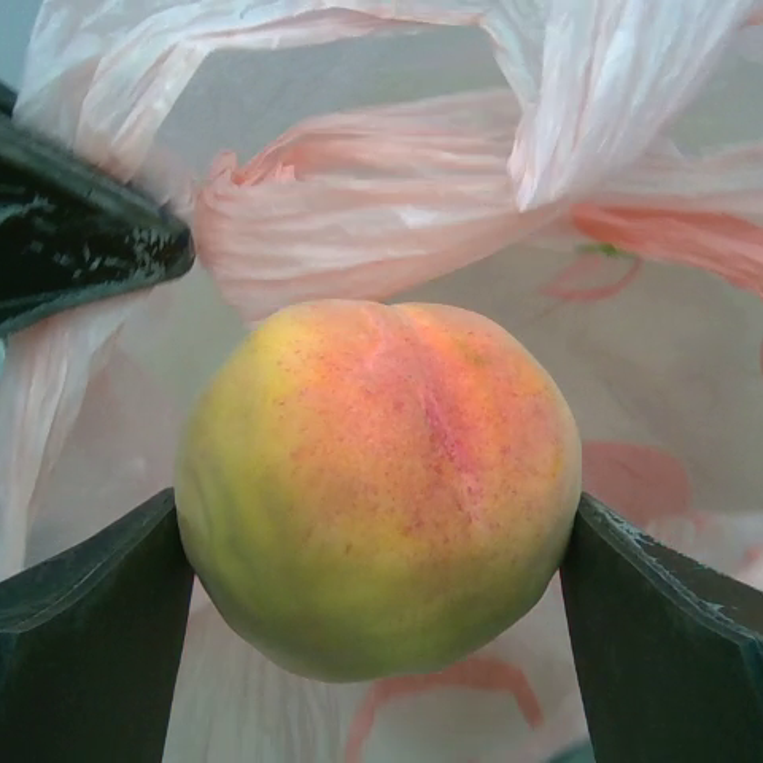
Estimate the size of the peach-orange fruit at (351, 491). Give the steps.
Actual size ≈ 7.1 cm
Endpoints: (177, 491), (579, 491)
Size in the image = 579 - 177 = 402 px
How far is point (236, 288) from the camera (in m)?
0.15
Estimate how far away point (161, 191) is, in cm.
14.2
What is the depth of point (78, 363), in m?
0.14
